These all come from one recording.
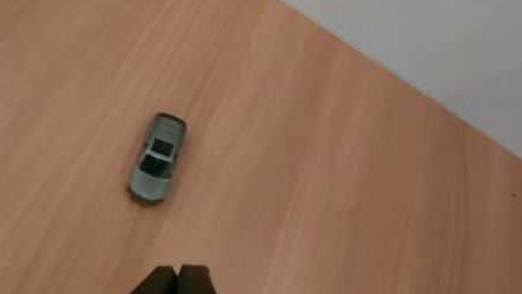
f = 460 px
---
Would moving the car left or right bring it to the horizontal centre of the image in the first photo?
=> right
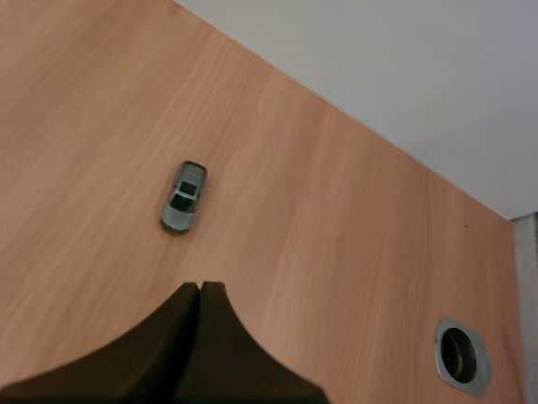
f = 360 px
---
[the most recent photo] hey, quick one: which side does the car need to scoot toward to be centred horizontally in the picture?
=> right
